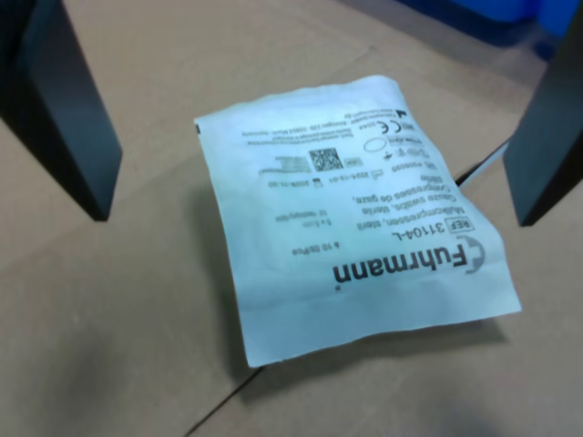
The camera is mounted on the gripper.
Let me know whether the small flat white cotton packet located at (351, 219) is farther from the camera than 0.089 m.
Yes.
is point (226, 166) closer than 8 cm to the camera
No.
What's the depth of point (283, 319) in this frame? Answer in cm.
13.6 cm.
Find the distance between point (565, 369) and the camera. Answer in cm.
14.9 cm.
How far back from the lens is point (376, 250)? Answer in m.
0.142 m.
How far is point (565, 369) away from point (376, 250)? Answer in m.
0.060 m.
